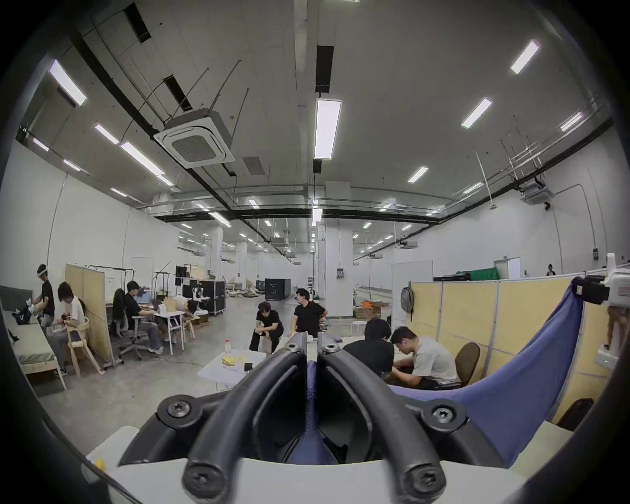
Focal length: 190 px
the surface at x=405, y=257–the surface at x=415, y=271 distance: 5.45 meters
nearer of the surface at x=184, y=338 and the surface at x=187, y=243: The surface at x=184, y=338
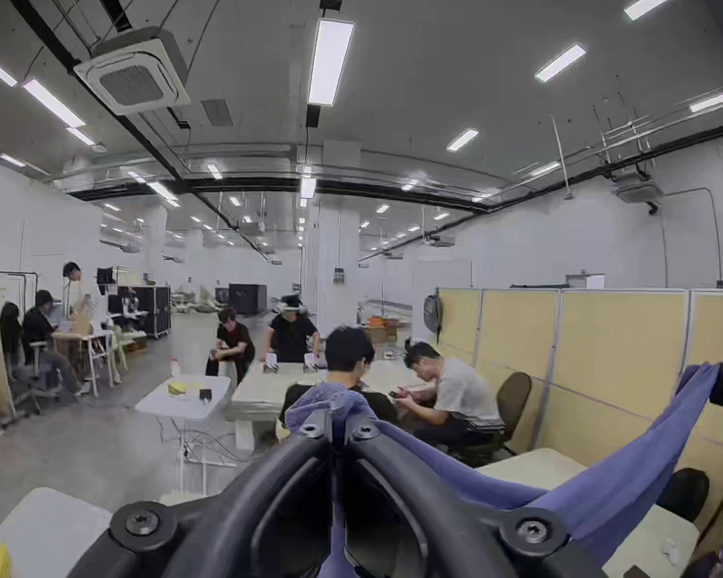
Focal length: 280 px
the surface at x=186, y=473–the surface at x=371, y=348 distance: 1.67 meters
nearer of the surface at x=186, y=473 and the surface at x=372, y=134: The surface at x=186, y=473
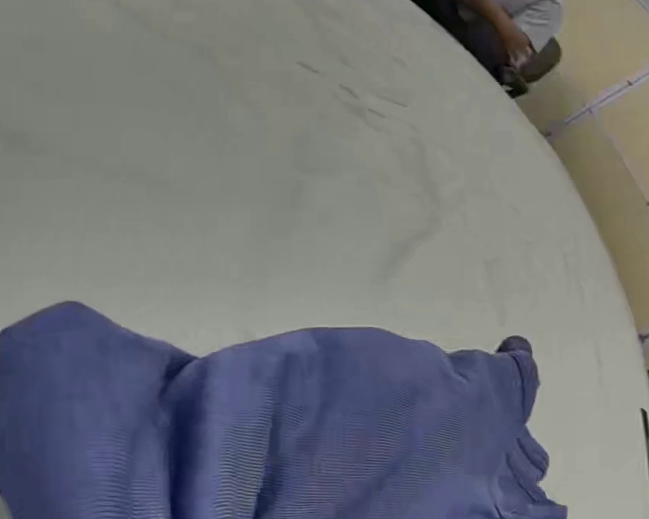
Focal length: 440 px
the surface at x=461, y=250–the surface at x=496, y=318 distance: 0.05 meters
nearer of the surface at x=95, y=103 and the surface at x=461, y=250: The surface at x=95, y=103
